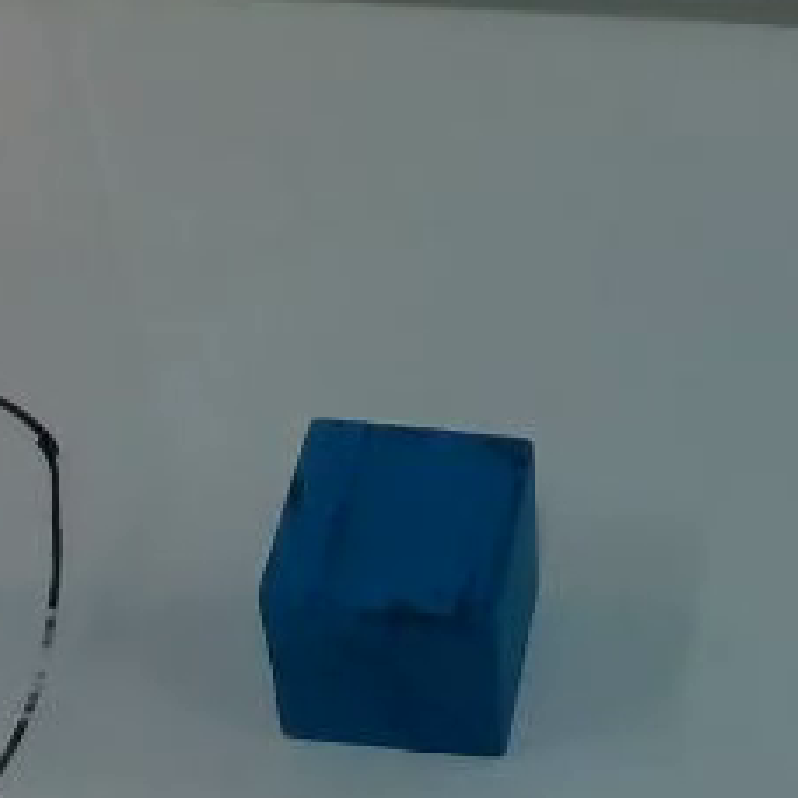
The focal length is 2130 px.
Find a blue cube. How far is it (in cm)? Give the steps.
Pixel: (404, 565)
Endpoints: (384, 744), (415, 427)
Span in the image = √((415 − 384)² + (744 − 427)²) = 319 px
Real span ≈ 6.8 cm
Depth = focal length × real span / span in the image = 2130 × 6.8 / 319 = 45.4 cm
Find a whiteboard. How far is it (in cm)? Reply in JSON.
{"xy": [138, 215], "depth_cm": 57.6}
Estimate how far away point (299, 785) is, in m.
0.454
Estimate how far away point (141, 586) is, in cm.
49.0
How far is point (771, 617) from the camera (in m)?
0.484
